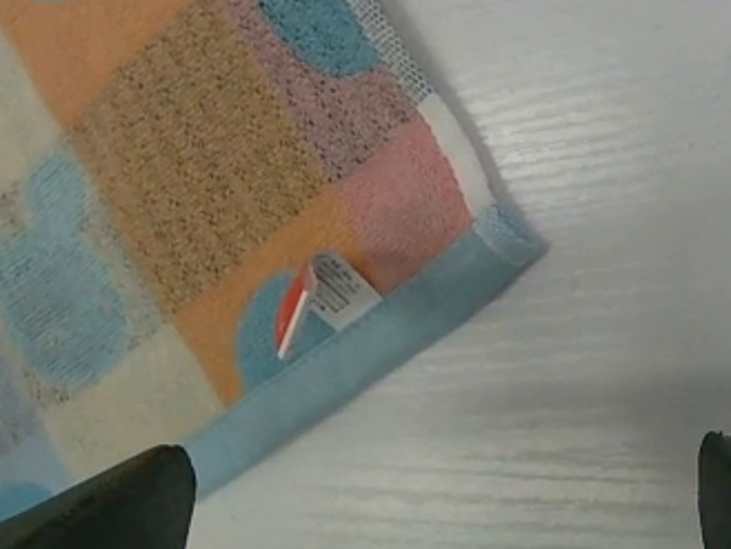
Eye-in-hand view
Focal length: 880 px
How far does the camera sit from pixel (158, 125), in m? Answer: It's roughly 0.234 meters from the lens.
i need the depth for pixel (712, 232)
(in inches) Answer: It's roughly 6.9 inches from the lens.
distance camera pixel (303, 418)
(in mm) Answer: Roughly 223 millimeters from the viewpoint.
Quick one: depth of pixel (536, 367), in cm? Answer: About 19.5 centimeters from the camera.
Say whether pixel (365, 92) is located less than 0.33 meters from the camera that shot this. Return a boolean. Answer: True
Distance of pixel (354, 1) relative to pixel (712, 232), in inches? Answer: 3.8 inches or so.
